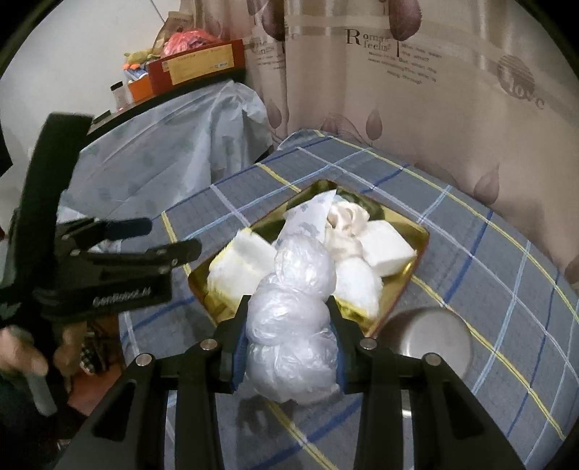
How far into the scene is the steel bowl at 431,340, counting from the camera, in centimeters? About 15.8 cm.
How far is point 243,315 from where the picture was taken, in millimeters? About 99 mm.
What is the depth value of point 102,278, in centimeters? About 8.1 cm.
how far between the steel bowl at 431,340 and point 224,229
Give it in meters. About 0.305 m.
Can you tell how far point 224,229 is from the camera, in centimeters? About 33.0 cm.
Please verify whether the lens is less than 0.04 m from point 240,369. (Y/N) N.
